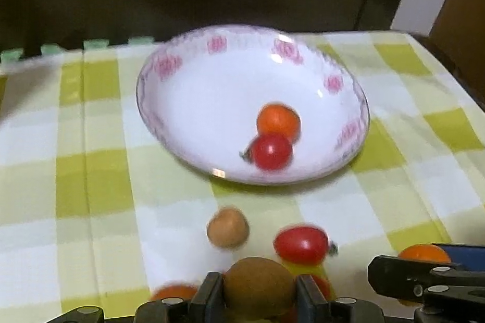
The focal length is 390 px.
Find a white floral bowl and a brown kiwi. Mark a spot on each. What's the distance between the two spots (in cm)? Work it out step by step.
White floral bowl: at (202, 87), depth ≈ 31.9 cm
Brown kiwi: at (259, 293), depth ≈ 14.0 cm
Difference in the image plane ≈ 13.6 cm
Depth difference = 31.9 − 14.0 = 17.9 cm
Total distance = √(difference in the image plane² + depth difference²) = √(13.6² + 17.9²) = 22.5 cm
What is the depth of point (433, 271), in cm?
14.3
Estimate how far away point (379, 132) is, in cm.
33.6
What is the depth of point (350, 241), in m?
0.266
